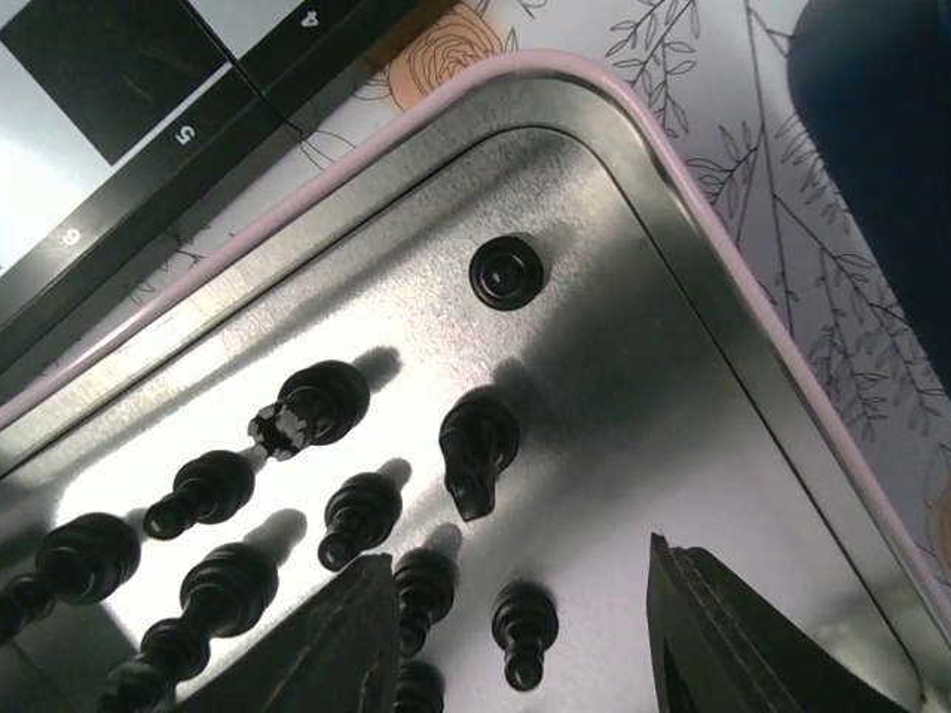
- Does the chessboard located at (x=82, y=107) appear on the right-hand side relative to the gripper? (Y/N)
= N.
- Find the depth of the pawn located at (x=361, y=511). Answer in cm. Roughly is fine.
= 14
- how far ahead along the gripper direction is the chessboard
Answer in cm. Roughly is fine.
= 6
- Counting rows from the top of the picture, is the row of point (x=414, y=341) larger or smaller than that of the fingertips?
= Smaller.
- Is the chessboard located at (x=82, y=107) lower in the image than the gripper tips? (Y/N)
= N.
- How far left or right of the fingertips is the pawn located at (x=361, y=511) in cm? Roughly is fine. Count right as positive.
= -4
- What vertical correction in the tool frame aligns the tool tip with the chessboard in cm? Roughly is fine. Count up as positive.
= +6
